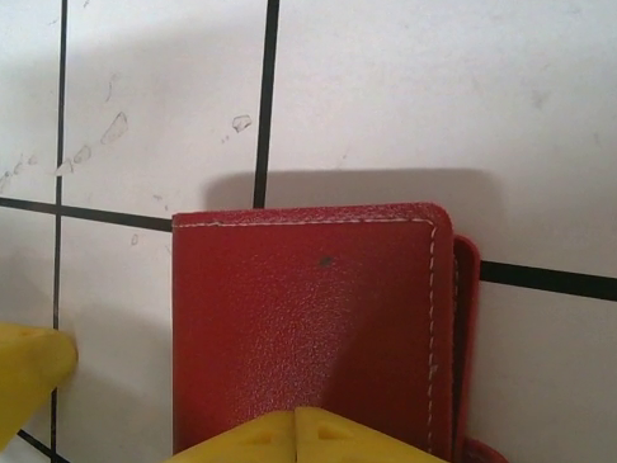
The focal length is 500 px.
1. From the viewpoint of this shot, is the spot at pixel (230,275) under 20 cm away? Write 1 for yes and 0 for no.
1
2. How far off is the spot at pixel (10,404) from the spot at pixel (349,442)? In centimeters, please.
15 cm
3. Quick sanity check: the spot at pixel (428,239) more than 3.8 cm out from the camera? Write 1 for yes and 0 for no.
1
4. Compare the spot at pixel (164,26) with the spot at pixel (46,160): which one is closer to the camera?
the spot at pixel (164,26)
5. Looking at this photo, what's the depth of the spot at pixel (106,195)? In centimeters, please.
17 cm
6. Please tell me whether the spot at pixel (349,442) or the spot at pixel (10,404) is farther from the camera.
the spot at pixel (10,404)
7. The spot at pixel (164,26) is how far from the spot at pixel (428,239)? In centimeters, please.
11 cm
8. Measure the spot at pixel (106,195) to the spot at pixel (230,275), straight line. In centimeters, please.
8 cm
